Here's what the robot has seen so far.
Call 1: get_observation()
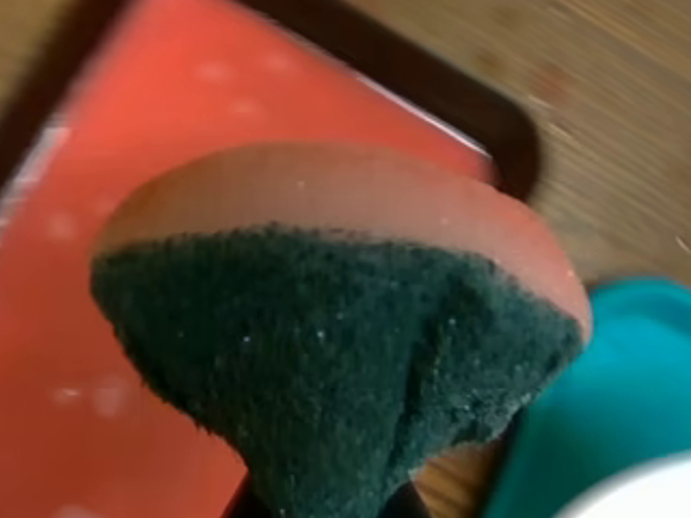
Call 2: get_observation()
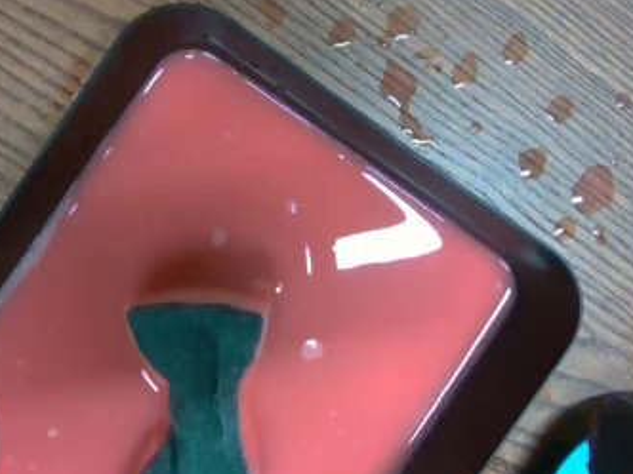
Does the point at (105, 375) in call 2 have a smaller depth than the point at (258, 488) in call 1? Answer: No.
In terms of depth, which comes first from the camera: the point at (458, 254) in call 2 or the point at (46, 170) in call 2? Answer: The point at (46, 170) in call 2.
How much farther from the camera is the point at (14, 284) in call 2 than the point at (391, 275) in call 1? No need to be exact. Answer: 6 in.
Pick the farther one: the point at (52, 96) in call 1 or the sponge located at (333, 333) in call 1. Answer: The point at (52, 96) in call 1.
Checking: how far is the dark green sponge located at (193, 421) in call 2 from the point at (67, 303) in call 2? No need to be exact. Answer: ~3 in.
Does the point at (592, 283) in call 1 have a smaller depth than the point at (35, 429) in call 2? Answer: No.
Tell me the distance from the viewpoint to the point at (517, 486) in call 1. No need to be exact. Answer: ~12 in.
